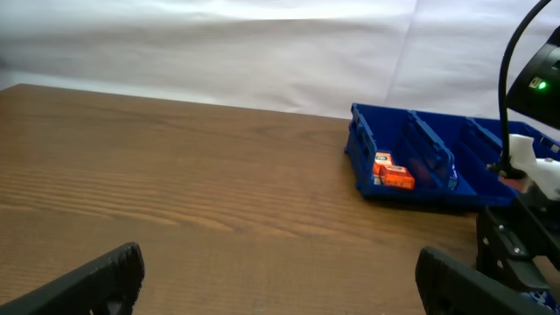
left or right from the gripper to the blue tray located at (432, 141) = right
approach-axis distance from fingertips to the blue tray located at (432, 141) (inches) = 11.6
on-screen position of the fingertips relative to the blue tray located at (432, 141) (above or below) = below
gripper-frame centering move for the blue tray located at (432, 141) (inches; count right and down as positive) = (7.7, 3.0)
